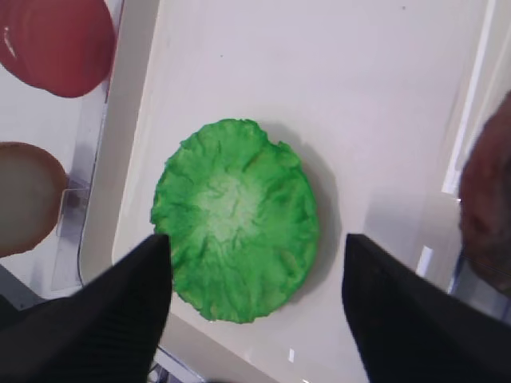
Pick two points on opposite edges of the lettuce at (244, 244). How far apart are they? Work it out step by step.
Physical size ~ 11.6 cm
Opposite edges: (205, 125), (267, 314)
Size in the image = sqrt((267 - 205)**2 + (314 - 125)**2) = 199 px
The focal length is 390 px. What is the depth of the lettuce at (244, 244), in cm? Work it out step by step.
Depth = focal length * physical size / size in the image = 390 * 11.6 / 199 = 22.7 cm
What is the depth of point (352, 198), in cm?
21.8
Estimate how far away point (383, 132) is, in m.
0.209
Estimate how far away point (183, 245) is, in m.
0.245
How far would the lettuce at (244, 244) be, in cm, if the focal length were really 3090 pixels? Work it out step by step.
Depth = focal length * physical size / size in the image = 3090 * 11.6 / 199 = 180.1 cm
